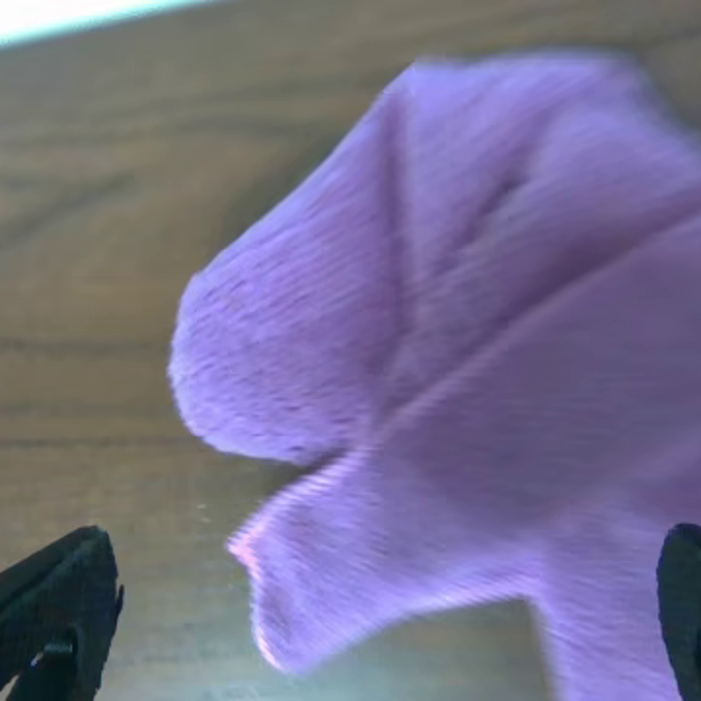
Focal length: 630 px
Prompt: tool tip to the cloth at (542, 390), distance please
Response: That's about 81 mm.

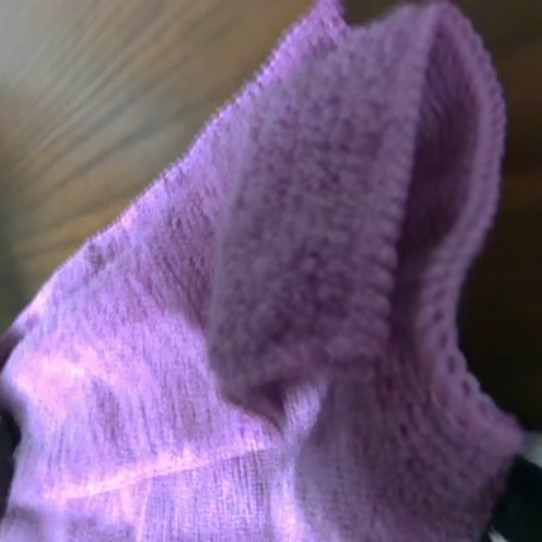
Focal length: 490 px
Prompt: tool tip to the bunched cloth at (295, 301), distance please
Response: That's about 43 mm.

